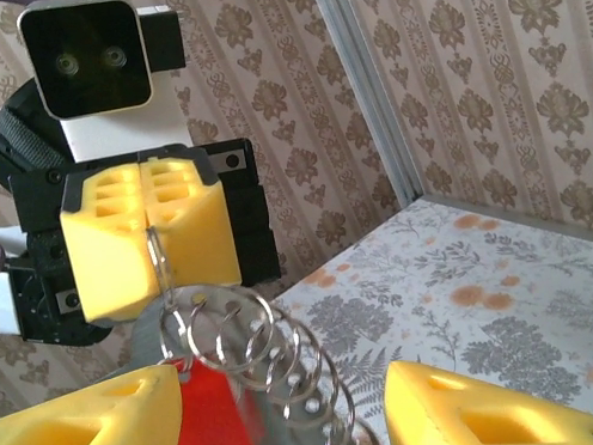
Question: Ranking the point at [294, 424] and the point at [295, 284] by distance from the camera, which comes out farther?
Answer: the point at [295, 284]

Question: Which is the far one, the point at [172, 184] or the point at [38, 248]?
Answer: the point at [38, 248]

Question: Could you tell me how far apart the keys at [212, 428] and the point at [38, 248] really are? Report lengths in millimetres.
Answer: 117mm

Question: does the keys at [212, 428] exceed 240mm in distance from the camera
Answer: no

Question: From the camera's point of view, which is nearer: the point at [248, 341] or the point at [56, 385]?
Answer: the point at [248, 341]

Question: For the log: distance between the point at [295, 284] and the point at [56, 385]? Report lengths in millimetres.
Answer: 432mm

